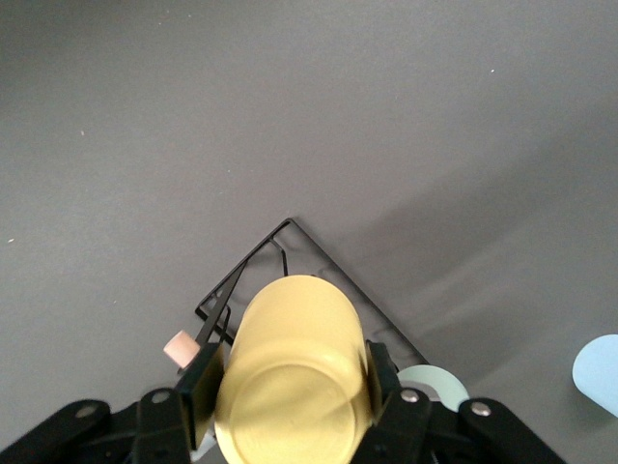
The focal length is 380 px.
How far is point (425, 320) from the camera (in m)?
0.38
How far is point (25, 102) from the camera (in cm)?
33.1
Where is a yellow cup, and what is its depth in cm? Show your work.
Location: (294, 358)
Edge pixels: (225, 369), (368, 369)
Size in pixels = 368 - 225 = 143 px
Physical size ≈ 5.3 cm
Depth = focal length · physical size / size in pixels = 380 · 5.3 / 143 = 14.1 cm
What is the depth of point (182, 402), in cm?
11.2
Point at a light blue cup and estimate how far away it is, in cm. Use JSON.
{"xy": [599, 371], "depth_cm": 36.9}
